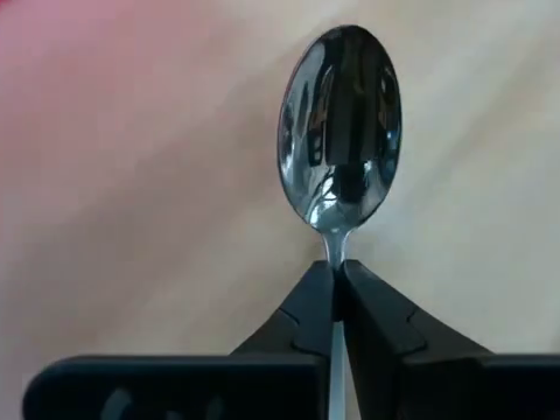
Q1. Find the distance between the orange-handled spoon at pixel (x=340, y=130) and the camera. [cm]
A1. I'd say 10.0 cm.

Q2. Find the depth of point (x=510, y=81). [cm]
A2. 14.0 cm, roughly.

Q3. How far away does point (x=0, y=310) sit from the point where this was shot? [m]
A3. About 0.103 m.

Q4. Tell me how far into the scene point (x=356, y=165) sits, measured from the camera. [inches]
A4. Estimated at 4.0 in.

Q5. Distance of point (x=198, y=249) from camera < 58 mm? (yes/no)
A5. No

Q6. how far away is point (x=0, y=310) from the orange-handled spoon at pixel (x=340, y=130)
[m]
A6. About 0.102 m.

